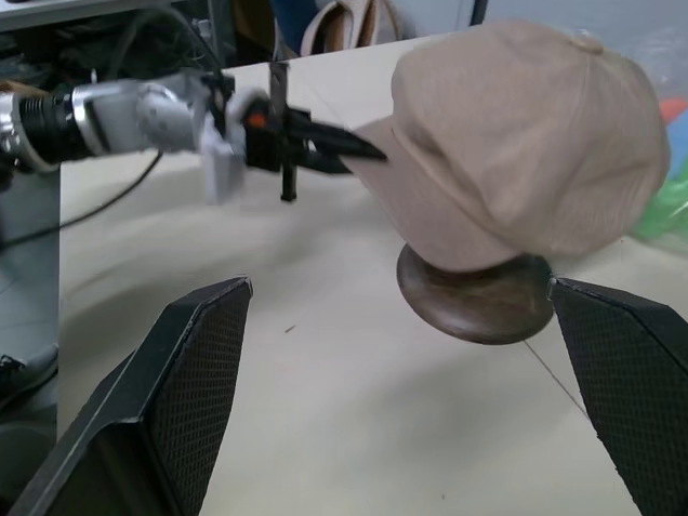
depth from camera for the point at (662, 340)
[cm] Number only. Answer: 6.8
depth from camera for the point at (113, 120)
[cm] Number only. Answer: 32.7
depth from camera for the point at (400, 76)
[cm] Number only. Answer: 30.8
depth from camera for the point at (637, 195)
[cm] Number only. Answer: 28.7
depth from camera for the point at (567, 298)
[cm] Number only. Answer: 9.8
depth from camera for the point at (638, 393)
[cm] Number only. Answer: 7.3
